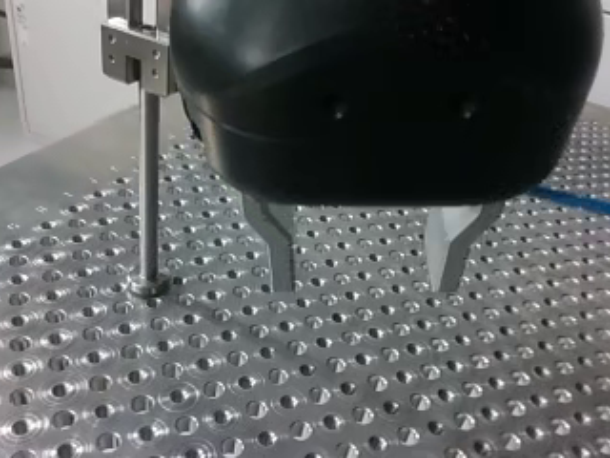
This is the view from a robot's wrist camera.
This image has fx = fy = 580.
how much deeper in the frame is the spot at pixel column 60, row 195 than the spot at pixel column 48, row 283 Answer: 61 millimeters.
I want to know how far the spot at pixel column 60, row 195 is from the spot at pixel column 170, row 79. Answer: 156 millimeters.
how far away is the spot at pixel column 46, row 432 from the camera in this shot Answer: 214 millimeters.
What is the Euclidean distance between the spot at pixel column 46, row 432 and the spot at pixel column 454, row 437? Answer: 160 millimeters.
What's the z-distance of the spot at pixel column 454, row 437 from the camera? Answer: 240 millimeters.
